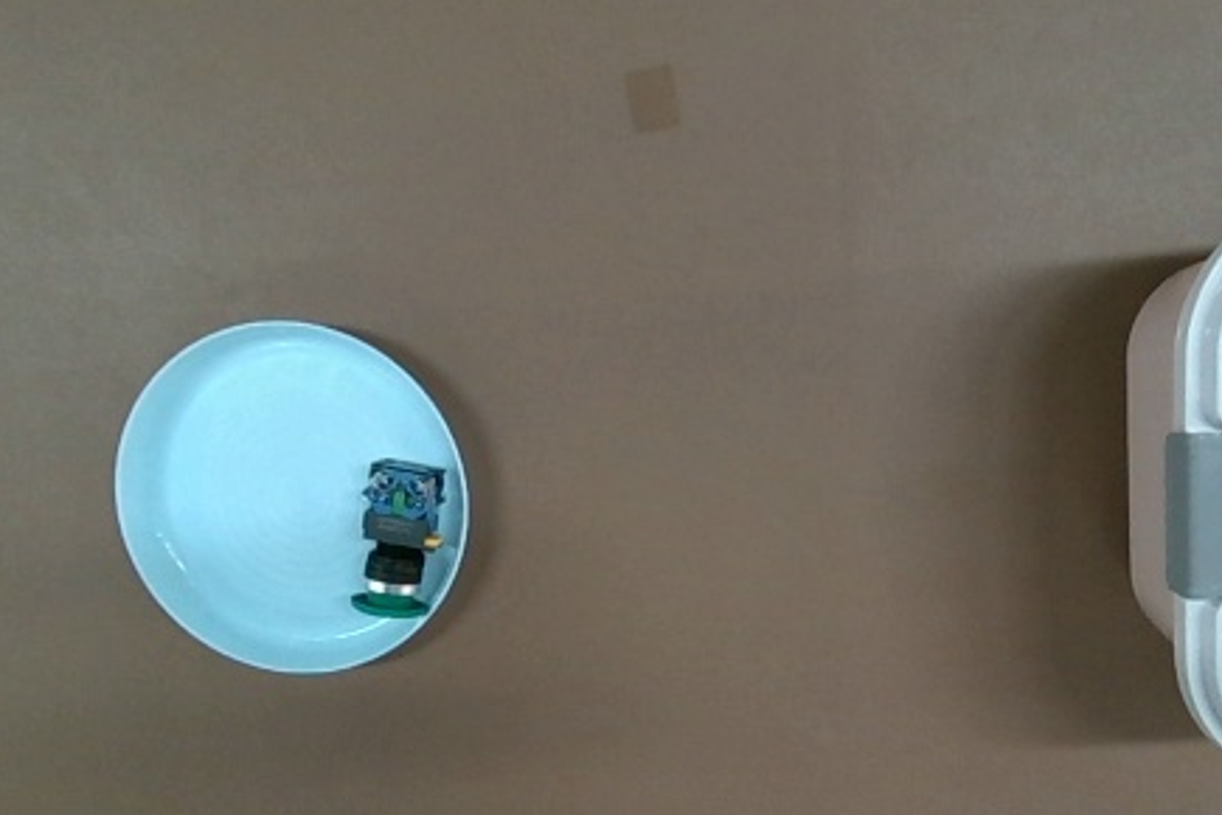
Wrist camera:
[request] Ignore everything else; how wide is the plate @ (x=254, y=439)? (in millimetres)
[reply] around 183 mm
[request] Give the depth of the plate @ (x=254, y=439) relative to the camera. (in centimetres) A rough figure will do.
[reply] around 57 cm
